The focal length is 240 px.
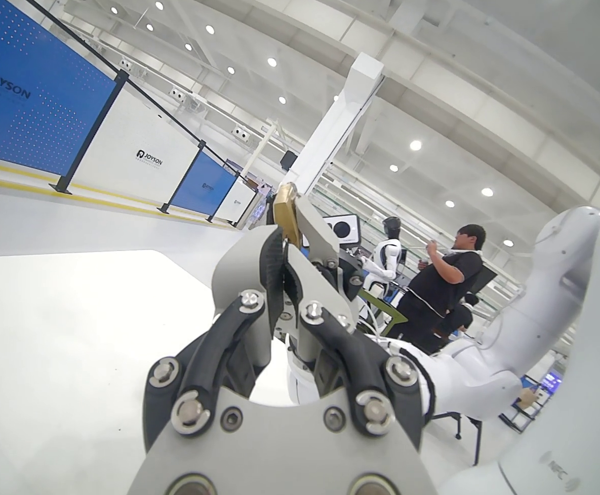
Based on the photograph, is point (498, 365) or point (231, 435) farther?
point (498, 365)

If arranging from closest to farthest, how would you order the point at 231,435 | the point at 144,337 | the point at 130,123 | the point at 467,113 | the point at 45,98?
the point at 231,435, the point at 144,337, the point at 45,98, the point at 130,123, the point at 467,113

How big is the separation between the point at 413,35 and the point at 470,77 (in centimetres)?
136.5

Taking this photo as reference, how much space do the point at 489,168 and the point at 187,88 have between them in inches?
317.40

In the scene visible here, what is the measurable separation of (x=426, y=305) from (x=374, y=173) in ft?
19.92

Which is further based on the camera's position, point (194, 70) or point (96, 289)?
point (194, 70)

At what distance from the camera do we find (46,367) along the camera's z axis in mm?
250

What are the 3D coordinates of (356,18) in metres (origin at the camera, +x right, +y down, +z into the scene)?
(1.156, -4.661, 4.741)

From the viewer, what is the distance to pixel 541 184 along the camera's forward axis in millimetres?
4863

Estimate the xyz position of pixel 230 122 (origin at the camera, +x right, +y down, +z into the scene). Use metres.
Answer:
(-2.029, -3.652, 6.952)

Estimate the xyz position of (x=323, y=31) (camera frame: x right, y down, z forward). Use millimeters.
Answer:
(488, -4464, 4827)

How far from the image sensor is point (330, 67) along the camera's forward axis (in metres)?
5.29

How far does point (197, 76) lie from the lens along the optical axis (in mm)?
6829

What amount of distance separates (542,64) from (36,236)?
24.196 ft

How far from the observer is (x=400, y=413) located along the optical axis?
7.2cm

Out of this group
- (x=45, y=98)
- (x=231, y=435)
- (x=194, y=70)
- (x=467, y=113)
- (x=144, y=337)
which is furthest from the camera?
(x=194, y=70)

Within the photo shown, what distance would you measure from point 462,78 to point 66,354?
642.2 centimetres

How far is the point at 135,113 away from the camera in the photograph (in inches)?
94.33

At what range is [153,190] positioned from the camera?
3266 mm

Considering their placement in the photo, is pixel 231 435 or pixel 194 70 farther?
pixel 194 70

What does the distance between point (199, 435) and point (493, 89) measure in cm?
659.1

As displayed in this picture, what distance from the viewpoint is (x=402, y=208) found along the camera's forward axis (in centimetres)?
693.7

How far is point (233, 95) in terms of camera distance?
22.932 ft
